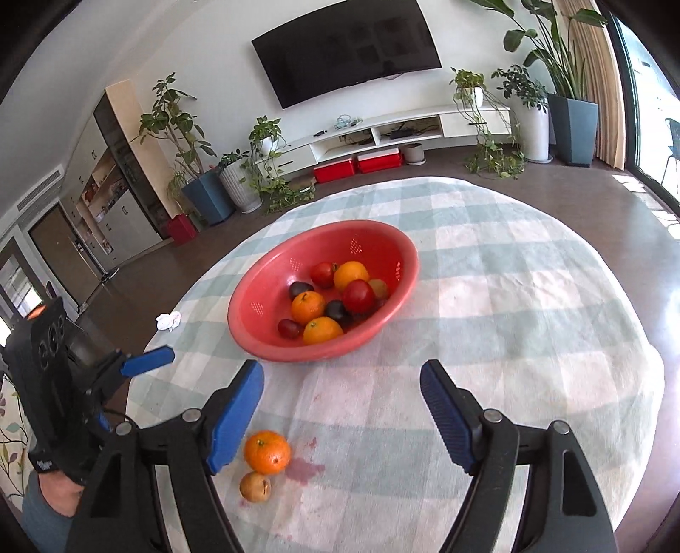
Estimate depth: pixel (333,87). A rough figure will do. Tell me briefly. Around 1.6 meters.
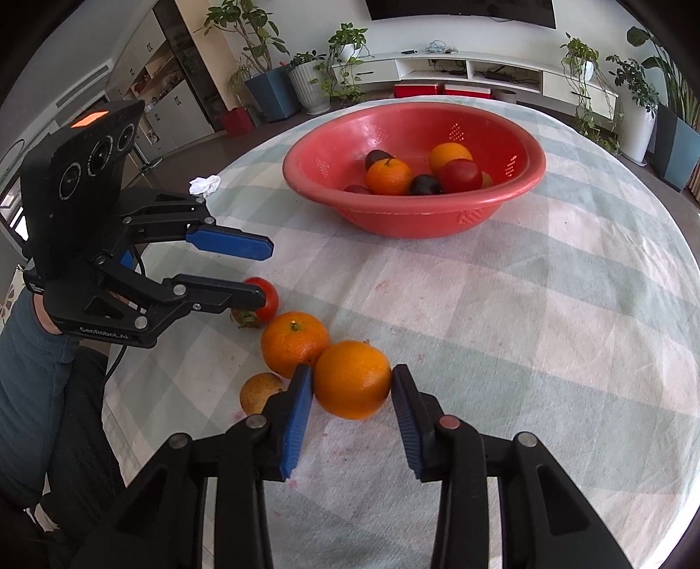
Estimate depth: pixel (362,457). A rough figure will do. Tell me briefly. Around 0.1 meters.
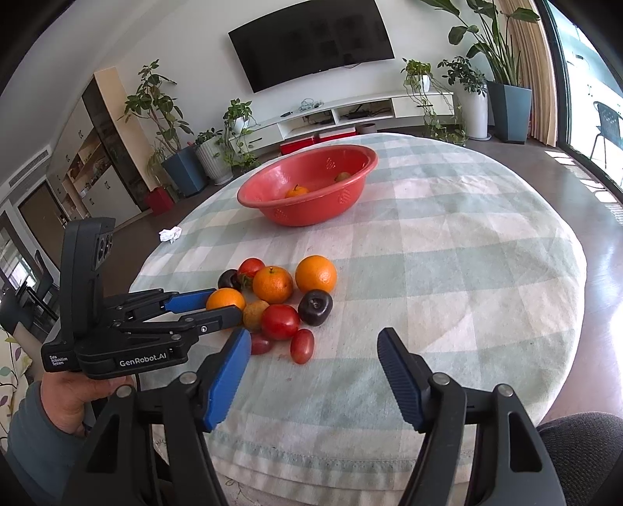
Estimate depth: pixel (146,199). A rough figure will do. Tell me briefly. Around 2.3 meters.
